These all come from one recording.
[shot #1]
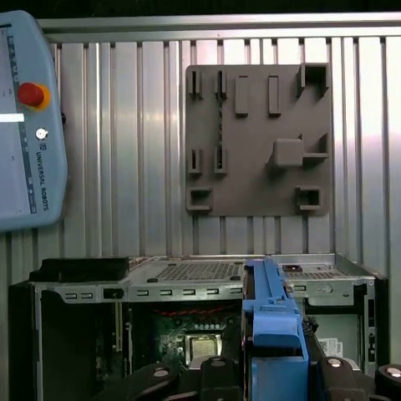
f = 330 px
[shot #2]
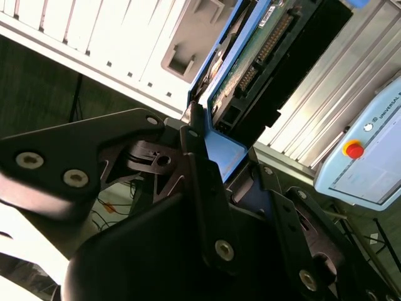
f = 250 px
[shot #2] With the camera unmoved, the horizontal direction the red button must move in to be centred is left.
